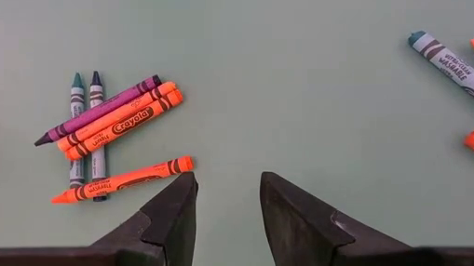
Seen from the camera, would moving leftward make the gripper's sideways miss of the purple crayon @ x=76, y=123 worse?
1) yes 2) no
2
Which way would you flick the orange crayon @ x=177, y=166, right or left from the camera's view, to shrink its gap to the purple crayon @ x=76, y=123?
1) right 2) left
2
